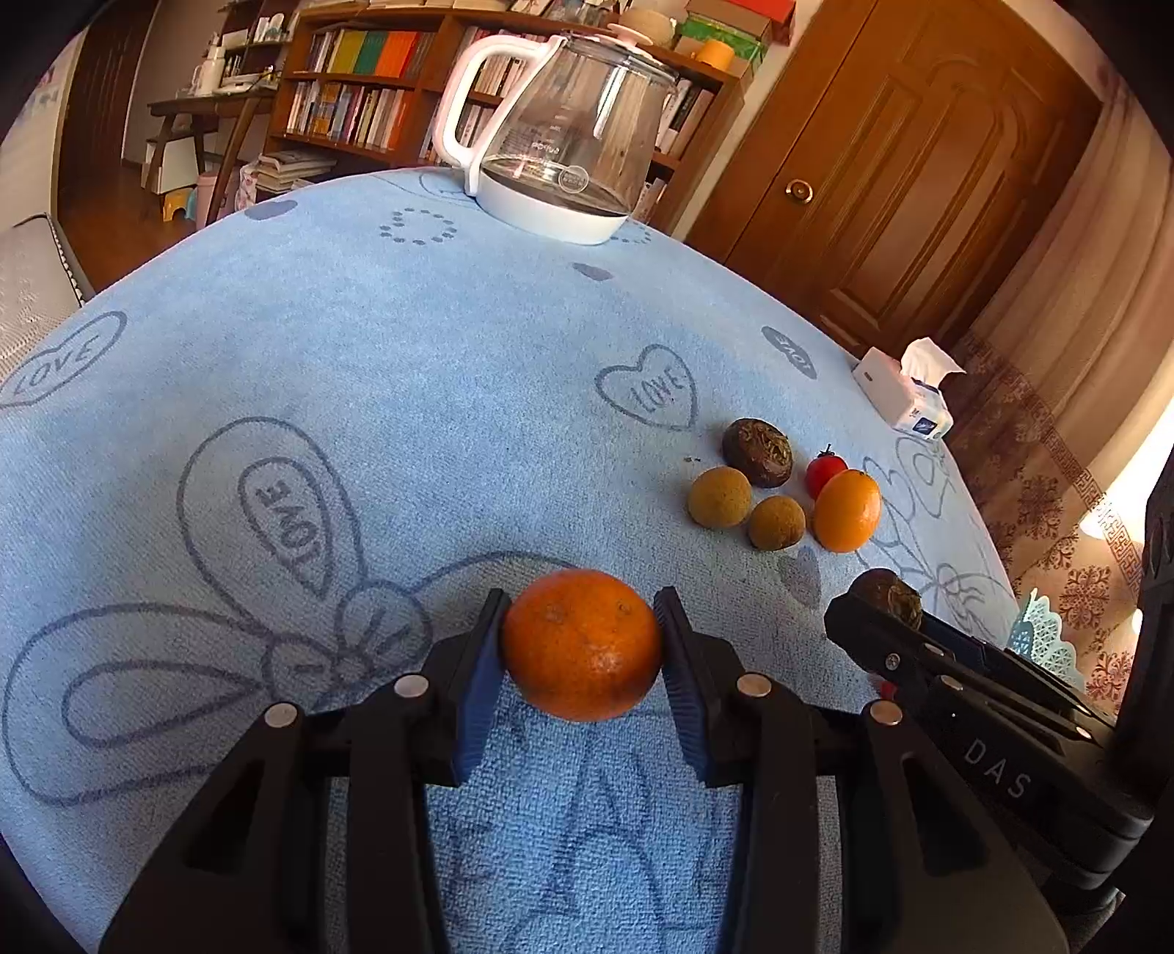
1. To be at the dark fruit seen at column 756, row 448, must the tissue box seen at column 910, row 405 go farther from the camera or closer to it?
A) closer
B) farther
A
2. Moving the red tomato seen at column 825, row 465 toward the tangerine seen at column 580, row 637: up or down, as seen in the picture?
A) up
B) down
B
3. Could you work out how the dark fruit seen at column 756, row 448 must move to reach the tangerine seen at column 580, row 637, in terms of the camera's left/right, up/down and forward/back?
A) right: 9 cm, down: 5 cm and back: 12 cm
B) left: 9 cm, down: 5 cm and back: 12 cm
C) left: 9 cm, up: 5 cm and back: 12 cm
D) right: 9 cm, up: 5 cm and back: 12 cm
B
4. Pick farther or closer: relative to the camera, which way must the red tomato seen at column 825, row 465 move to reach the tangerine?
A) farther
B) closer
B
5. The tissue box seen at column 910, row 405 stays where it is. Does the tangerine need to move up or down in the image to get there?
A) down
B) up
B
6. Which way across the photo must the tangerine be dragged so that it reaches the tissue box seen at column 910, row 405? Pick right or left.
A) right
B) left
A
7. Relative position in the image: is the tangerine right or left of the red tomato seen at column 825, row 465?
A) left
B) right
A
8. Does the width of the tangerine exceed 7 cm?
A) No
B) Yes
A
